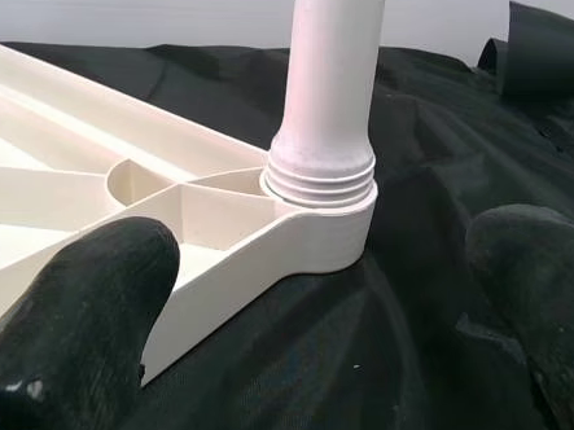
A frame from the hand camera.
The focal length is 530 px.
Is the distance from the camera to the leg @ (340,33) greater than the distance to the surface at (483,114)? No.
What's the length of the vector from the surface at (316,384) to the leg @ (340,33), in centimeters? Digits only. 11.7
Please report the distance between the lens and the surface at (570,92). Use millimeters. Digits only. 371
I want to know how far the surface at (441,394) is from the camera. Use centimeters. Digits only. 17.5
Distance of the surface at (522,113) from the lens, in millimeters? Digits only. 390
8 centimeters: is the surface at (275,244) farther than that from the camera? Yes.
